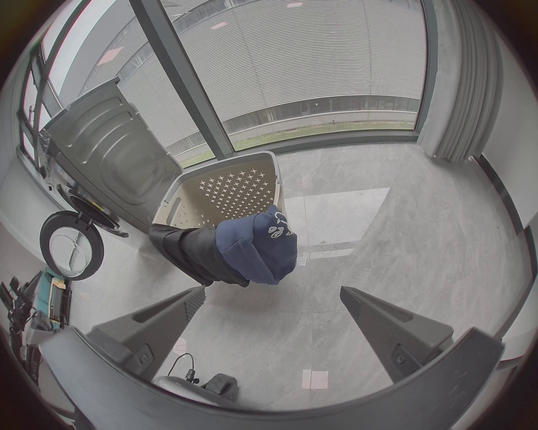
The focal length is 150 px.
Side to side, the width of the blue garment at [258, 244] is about 15 centimeters.
